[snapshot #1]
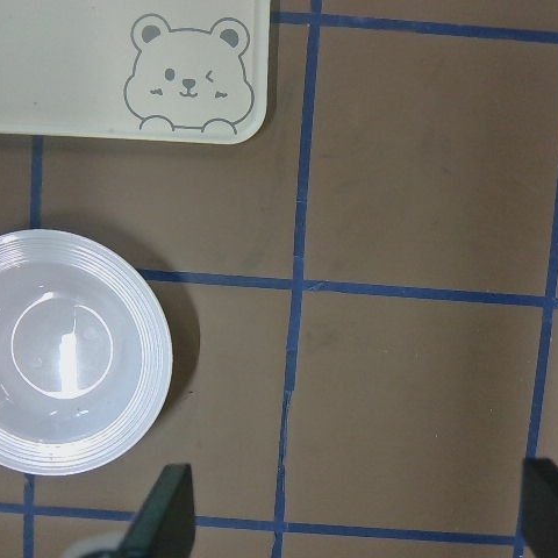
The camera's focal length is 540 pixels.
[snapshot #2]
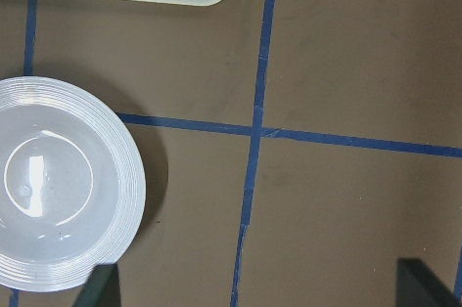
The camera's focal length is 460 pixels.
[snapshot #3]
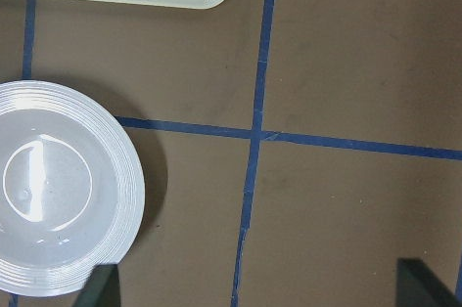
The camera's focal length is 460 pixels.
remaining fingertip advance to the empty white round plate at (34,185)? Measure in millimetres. That'd be 319 mm.
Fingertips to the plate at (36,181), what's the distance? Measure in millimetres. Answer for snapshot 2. roughly 388 mm
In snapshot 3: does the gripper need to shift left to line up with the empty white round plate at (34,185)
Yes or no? yes
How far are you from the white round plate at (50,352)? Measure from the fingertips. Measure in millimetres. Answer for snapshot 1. About 433 mm straight-line.
